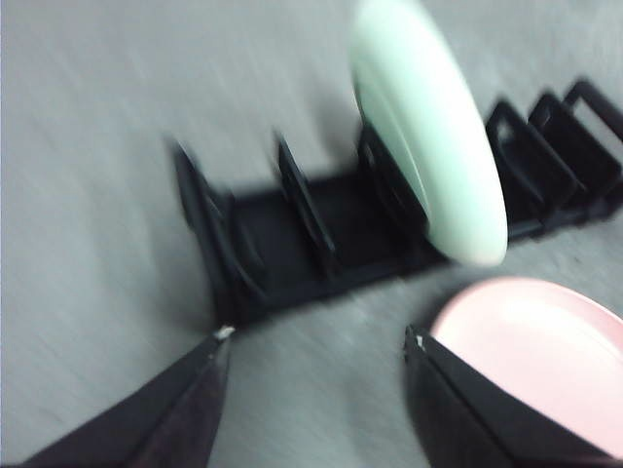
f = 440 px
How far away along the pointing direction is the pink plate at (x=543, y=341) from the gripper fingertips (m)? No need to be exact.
0.19
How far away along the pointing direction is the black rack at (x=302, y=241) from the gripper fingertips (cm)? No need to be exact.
24
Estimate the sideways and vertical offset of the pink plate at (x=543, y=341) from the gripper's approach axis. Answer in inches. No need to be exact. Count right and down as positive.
[+7, +5]
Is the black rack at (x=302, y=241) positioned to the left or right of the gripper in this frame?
left
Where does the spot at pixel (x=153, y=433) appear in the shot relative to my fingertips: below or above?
below
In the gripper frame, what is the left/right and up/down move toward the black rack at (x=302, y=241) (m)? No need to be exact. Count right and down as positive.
[-0.01, +0.06]
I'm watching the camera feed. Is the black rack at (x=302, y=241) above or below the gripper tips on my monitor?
above
